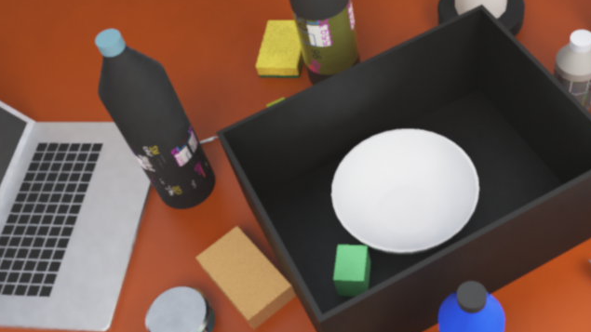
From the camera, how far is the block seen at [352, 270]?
37.1 inches.

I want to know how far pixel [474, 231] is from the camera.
39.1 inches.

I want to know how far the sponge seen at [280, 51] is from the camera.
47.9 inches.

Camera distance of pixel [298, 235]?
40.9 inches.

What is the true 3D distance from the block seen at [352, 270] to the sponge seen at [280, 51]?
17.0 inches.

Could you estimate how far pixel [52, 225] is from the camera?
43.9 inches.

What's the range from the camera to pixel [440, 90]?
42.9 inches.

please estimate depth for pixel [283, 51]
47.8 inches.

